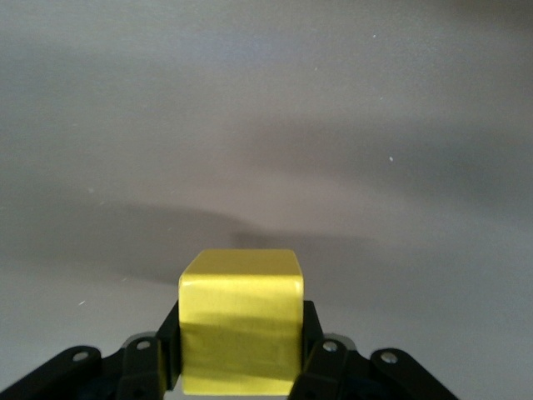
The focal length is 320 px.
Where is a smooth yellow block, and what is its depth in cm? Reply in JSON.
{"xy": [241, 296], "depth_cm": 13.5}
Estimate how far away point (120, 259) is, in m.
0.217
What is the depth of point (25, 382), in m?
0.096
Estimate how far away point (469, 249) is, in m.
0.212
